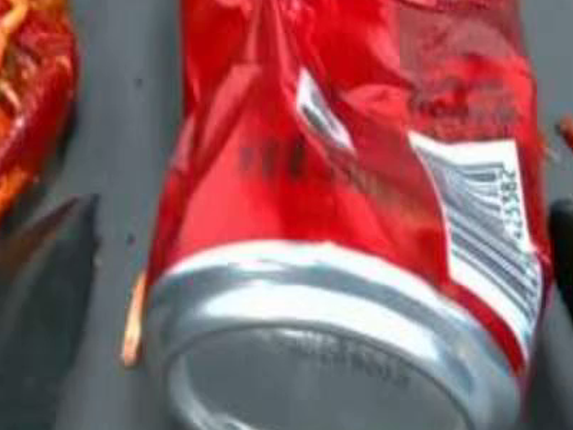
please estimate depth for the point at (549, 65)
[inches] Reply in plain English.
Maybe 6.2 inches.
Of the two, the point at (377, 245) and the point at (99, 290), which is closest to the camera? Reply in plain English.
Should be the point at (377, 245).
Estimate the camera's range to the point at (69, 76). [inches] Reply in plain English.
Somewhere near 6.5 inches.
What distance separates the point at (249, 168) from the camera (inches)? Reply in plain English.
About 3.9 inches.
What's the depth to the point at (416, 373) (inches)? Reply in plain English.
The point at (416, 373) sits about 3.7 inches away.
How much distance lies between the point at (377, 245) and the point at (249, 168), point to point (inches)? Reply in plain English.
Approximately 0.8 inches.
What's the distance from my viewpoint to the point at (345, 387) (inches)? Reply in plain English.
Roughly 4.0 inches from the viewpoint.
